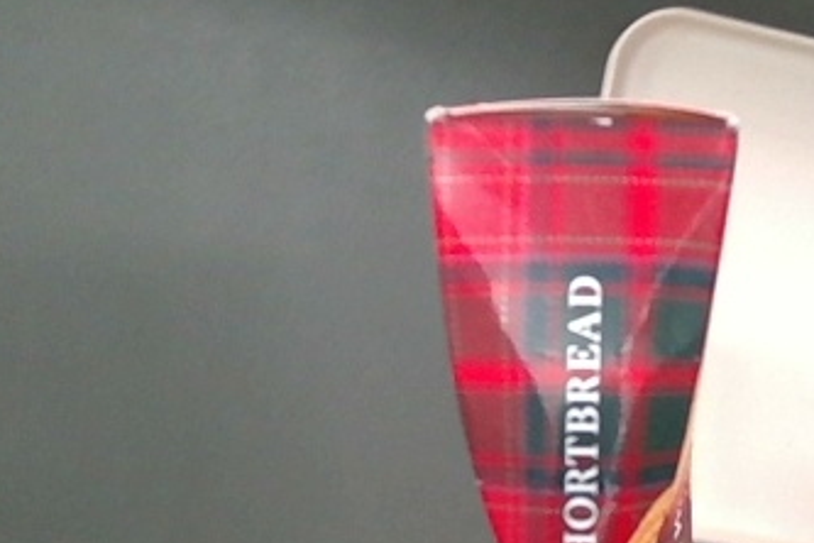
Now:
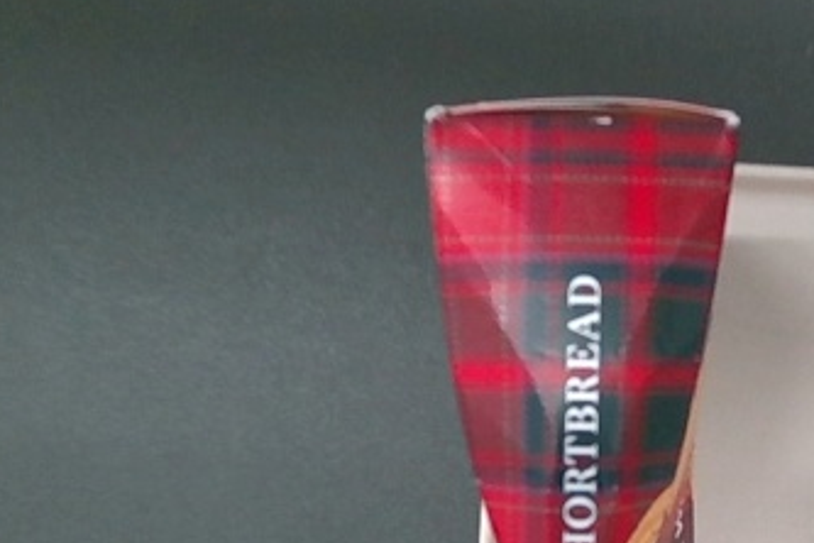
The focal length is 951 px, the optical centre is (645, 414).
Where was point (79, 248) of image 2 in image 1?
[356, 12]
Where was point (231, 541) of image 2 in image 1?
[427, 206]
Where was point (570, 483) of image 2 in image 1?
moved
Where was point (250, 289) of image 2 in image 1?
[458, 55]
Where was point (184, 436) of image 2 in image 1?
[407, 138]
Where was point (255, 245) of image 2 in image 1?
[464, 29]
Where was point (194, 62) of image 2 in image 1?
out of view
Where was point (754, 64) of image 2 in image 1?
out of view
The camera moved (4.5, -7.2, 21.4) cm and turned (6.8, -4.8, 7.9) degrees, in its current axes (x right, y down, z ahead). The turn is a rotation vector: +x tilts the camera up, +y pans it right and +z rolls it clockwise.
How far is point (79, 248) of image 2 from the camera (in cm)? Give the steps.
Match in image 1: (356, 12)
Lens distortion: small
Without the rotation = (356, 12) rotated by (-6.8, 4.8, -7.9) degrees = (409, 181)
Shift in x = 409 - 79 = 330 px
Pixels from centre = 409 - 645 = -236 px
Depth = (focal length * move right - pixels from centre * move ahead) / shift = (951 * 4.5 - (-236) * 21.4) / 330 = (4279.5 - (-5050.4)) / 330 = 9329.9 / 330 = 28.3 cm
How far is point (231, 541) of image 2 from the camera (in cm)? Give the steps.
Match in image 1: (427, 206)
Lens distortion: small
Without the rotation = (427, 206) rotated by (-6.8, 4.8, -7.9) degrees = (494, 349)
Shift in x = 494 - 231 = 263 px
Pixels from centre = 494 - 645 = -151 px
Depth = (focal length * move right - pixels from centre * move ahead) / shift = (951 * 4.5 - (-151) * 21.4) / 263 = (4279.5 - (-3231.4)) / 263 = 7510.9 / 263 = 28.6 cm
